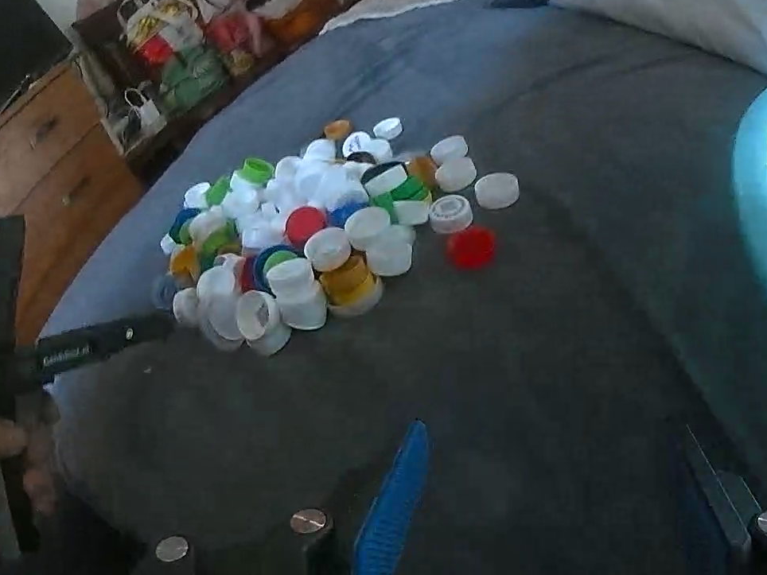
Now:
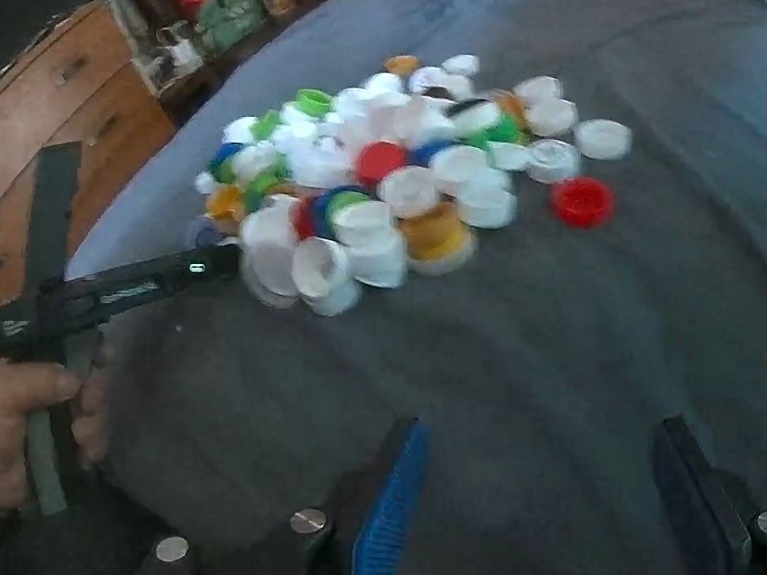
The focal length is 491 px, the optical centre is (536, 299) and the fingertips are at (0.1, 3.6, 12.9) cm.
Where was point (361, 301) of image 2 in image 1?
[289, 342]
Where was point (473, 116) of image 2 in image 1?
[383, 179]
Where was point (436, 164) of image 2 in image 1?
[348, 224]
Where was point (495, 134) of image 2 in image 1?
[401, 194]
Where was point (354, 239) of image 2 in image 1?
[282, 291]
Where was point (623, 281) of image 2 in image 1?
[504, 314]
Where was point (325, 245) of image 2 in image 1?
[260, 296]
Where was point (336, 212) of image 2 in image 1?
[269, 268]
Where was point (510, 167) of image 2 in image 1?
[413, 222]
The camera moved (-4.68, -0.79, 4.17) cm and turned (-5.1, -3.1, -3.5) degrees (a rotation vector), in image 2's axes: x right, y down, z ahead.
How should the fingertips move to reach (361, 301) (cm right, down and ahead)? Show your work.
Same point in image 1: (289, 342)
Lens distortion: too large to triangulate
Depth ~ 24.9 cm
Right of the camera ~ -9.3 cm
Down from the camera ~ 0.1 cm
From the fingertips = (right, down, depth) - fingertips = (-9.3, 0.1, 24.9) - (0.1, 3.6, 12.9) = (-9.4, -3.5, 12.0) cm
Between the fingers? no
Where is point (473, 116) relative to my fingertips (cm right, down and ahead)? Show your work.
Same point in image 1: (383, 179)
Lens distortion: too large to triangulate
Depth ~ 29.3 cm
Right of the camera ~ -4.0 cm
Down from the camera ~ -11.6 cm
From the fingertips = (right, down, depth) - fingertips = (-4.0, -11.6, 29.3) - (0.1, 3.6, 12.9) = (-4.1, -15.2, 16.4) cm
Between the fingers? no
